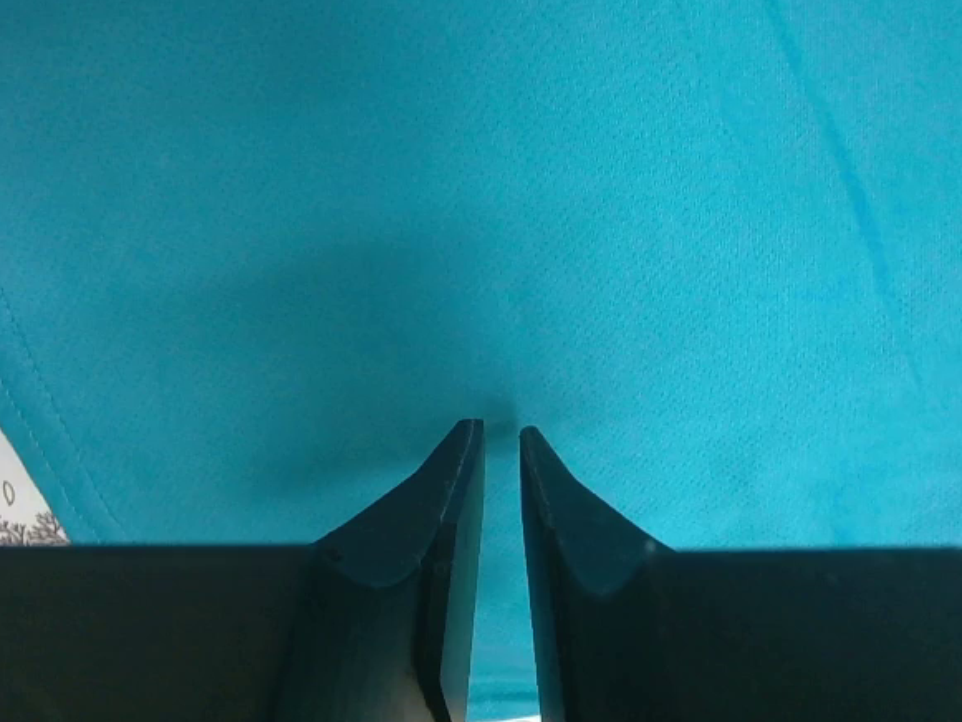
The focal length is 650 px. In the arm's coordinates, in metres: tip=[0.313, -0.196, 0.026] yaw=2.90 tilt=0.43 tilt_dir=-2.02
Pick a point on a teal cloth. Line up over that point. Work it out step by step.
Teal cloth: at (699, 217)
Spot straight below the gripper: (494, 418)
Gap right in the picture ≈ 0.043 m
Gap up in the picture ≈ 0.049 m
Picture right, in the arm's axes = (cos(yaw), sin(yaw)) = (cos(2.90), sin(2.90)) = (-0.971, 0.239)
Picture up, in the arm's axes = (-sin(yaw), cos(yaw)) = (-0.239, -0.971)
Move = gap right * picture right + gap up * picture up = 0.043 * (-0.971, 0.239) + 0.049 * (-0.239, -0.971) = (-0.053, -0.037) m
Goal = tip + move = (0.313, -0.196) + (-0.053, -0.037) = (0.260, -0.233) m
Length of the move = sqrt((-0.053)^2 + (-0.037)^2) = 0.065 m
Lined up before the move (within 0.02 m)? 0.065 >= 0.02, so no
